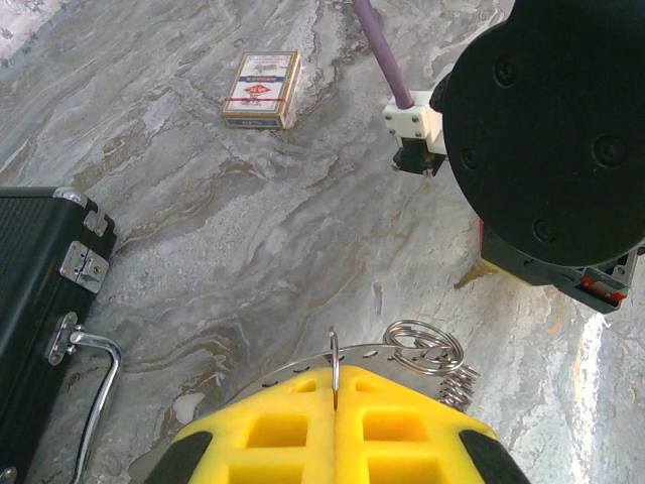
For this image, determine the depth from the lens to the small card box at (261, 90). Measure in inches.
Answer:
About 14.5in.
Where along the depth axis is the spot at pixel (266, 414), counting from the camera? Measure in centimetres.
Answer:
About 7.1cm.
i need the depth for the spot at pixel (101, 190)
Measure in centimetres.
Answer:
About 36.2cm.
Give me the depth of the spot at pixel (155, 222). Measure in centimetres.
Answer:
About 33.7cm.
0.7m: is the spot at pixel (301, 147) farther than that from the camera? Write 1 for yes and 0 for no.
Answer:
0
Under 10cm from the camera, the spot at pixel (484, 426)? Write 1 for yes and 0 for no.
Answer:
1
